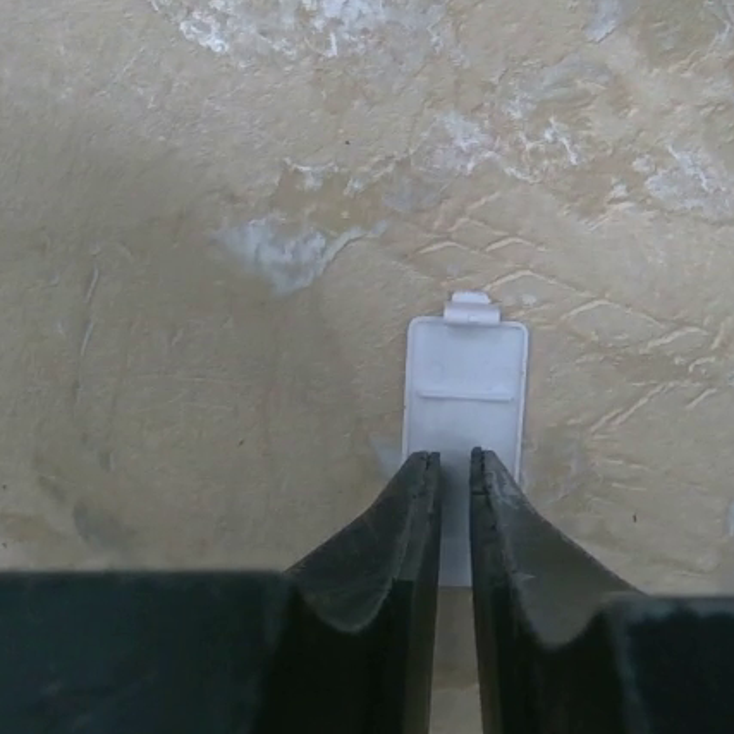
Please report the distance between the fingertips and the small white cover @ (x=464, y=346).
around 0.025 meters
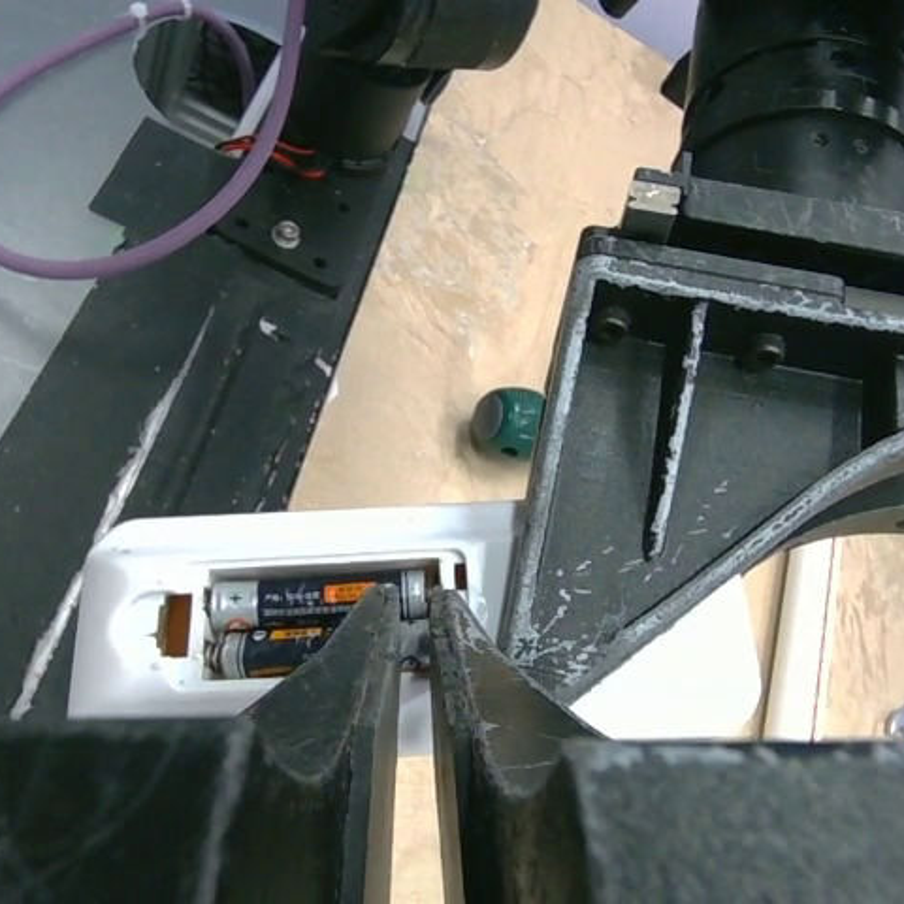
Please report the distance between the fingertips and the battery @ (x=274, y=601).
around 0.030 meters
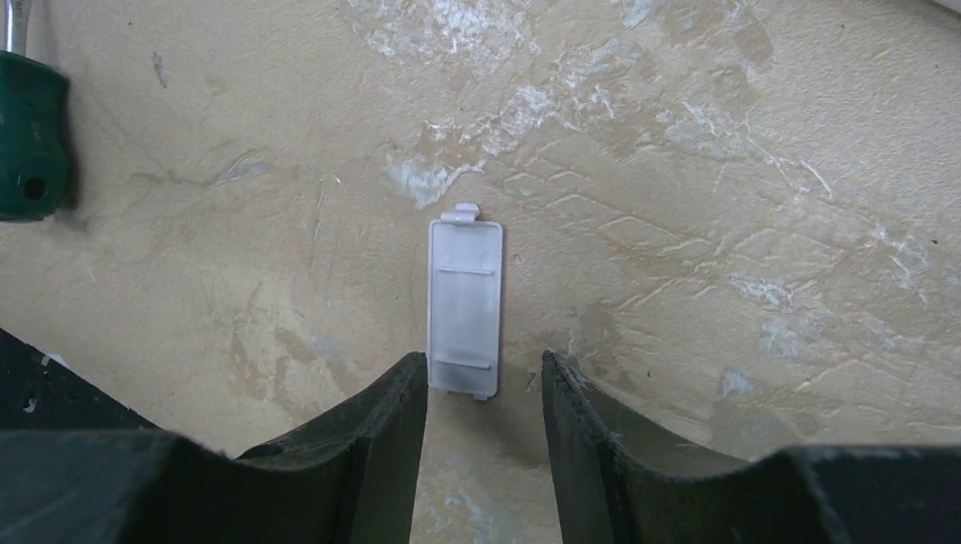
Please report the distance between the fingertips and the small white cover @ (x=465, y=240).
around 0.039 meters
